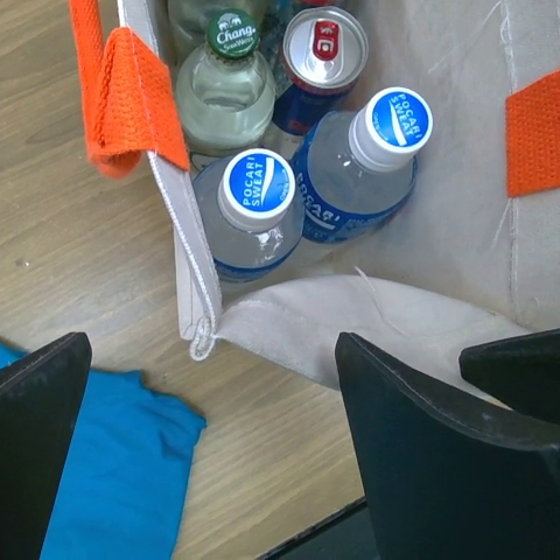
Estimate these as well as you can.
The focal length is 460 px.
The gap from the gripper tips to the bag at column 480, row 263 is around 12.3cm.
The orange handle at column 130, row 116 lies to the gripper's left.
Seen from the wrist camera, the blue-capped plastic bottle at column 356, row 162 is offset from the fingertips by 6.4cm right.
The approach-axis offset between the TCP and the blue-capped plastic bottle at column 356, row 162 is 9.7cm.
In camera coordinates, the orange handle at column 130, row 116 has a depth of 13.3cm.
